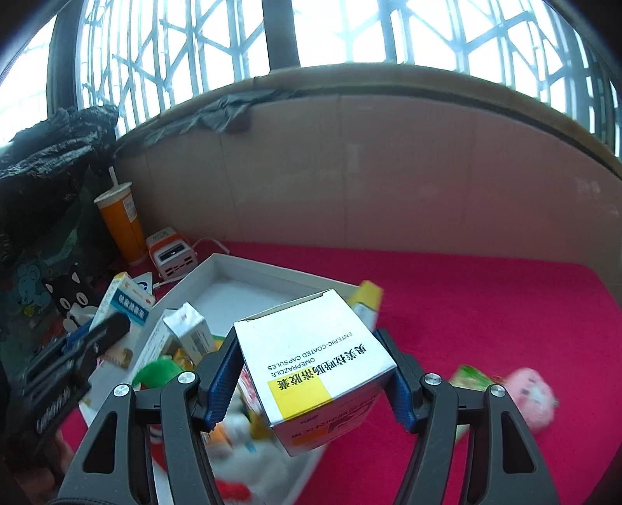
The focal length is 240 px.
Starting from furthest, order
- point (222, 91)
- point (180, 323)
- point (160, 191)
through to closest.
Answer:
point (160, 191)
point (222, 91)
point (180, 323)

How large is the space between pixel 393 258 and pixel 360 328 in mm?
303

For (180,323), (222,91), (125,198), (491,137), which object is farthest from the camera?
(125,198)

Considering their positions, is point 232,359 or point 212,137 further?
point 212,137

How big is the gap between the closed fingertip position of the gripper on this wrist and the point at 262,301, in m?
0.195

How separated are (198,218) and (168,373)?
346 mm

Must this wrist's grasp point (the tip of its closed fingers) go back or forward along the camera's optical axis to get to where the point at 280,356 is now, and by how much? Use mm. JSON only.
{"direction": "back", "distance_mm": 45}

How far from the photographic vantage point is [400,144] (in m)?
0.282

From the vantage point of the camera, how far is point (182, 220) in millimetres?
445

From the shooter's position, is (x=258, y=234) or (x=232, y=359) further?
(x=258, y=234)

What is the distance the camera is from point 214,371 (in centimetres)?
7.9

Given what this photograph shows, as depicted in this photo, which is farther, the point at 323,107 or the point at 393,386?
the point at 323,107

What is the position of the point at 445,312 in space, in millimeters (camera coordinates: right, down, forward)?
(177, 57, 265)

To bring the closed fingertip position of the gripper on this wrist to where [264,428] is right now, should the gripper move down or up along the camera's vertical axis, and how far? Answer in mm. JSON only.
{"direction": "down", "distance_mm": 80}

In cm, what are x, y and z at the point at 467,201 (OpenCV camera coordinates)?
(24.9, -10.3, 30.2)

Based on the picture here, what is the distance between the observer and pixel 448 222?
1.085 ft

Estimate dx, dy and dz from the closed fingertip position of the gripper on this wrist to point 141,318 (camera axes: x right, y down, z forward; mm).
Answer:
(-129, 3, 20)

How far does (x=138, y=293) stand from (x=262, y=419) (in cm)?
13.3

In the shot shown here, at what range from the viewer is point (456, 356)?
0.697 ft

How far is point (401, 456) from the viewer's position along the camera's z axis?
0.474 ft

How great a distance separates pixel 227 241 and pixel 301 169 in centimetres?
21.2

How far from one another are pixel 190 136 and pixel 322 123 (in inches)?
8.96

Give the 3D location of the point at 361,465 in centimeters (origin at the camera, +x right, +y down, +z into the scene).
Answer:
(4.5, 16.5, 14.5)

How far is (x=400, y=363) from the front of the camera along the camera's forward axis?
0.269 ft

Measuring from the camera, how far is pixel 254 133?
1.036 ft

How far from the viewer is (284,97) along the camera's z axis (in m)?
0.289

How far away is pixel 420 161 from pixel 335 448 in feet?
1.181
